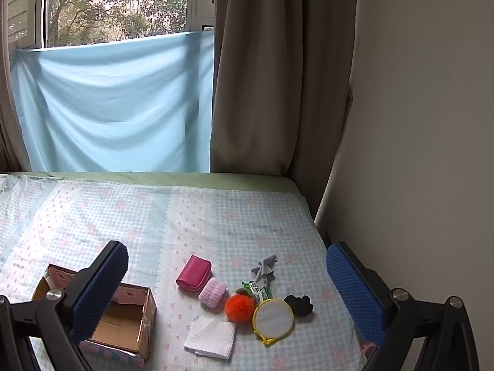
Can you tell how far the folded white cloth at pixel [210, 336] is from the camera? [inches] 19 inches.
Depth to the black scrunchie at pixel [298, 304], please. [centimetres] 53 centimetres.
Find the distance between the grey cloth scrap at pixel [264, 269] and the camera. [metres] 0.62 metres.
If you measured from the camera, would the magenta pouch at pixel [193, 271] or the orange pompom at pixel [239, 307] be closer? The orange pompom.
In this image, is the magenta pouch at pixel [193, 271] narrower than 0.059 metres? No.
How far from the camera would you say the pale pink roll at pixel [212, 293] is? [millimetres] 557 millimetres.
